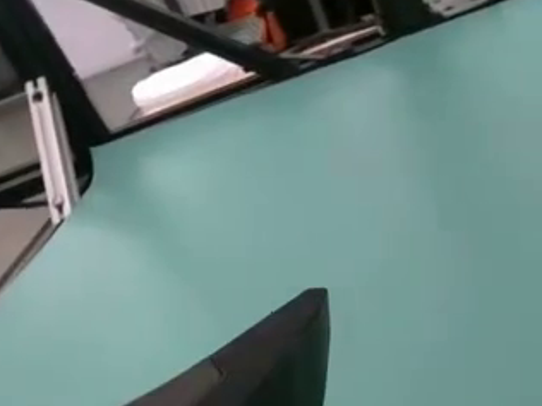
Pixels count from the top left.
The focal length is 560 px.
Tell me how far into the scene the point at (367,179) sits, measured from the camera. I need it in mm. 348mm
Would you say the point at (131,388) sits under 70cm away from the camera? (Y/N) Y
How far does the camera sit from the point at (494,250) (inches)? 9.4in
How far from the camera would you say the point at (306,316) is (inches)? 3.5in
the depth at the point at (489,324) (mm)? 206mm
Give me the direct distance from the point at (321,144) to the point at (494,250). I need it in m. 0.203m
